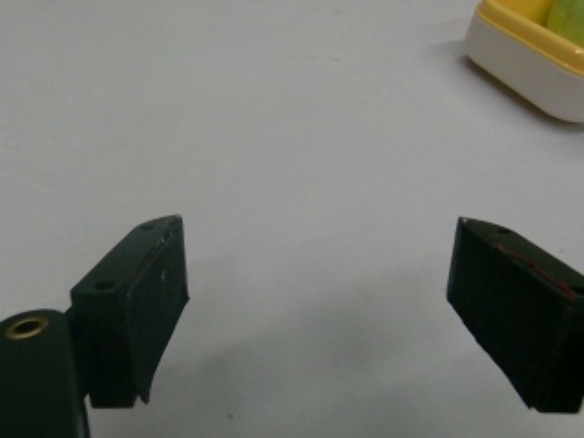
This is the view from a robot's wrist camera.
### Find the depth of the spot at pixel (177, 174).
8.6 in

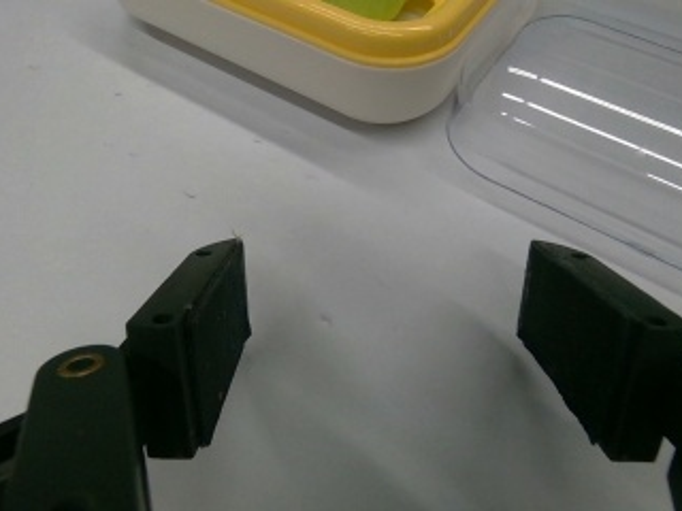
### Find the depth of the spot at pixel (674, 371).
2.6 in

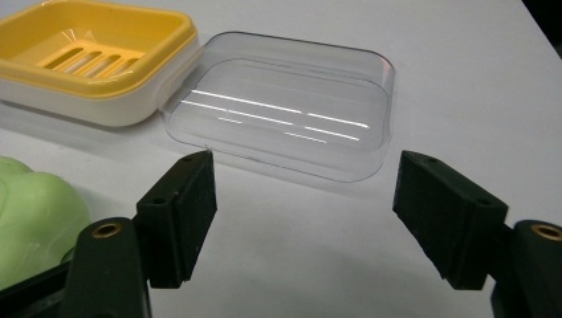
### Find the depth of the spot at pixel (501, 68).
8.5 in

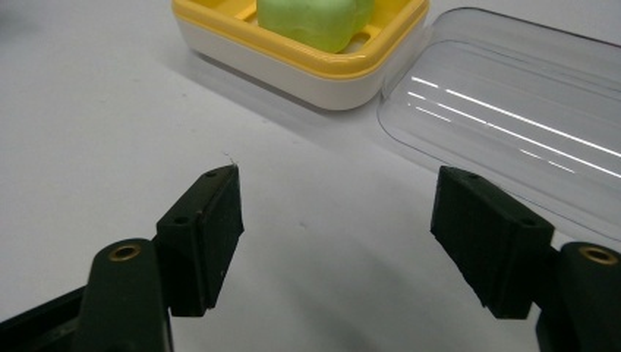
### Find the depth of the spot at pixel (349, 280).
4.8 in

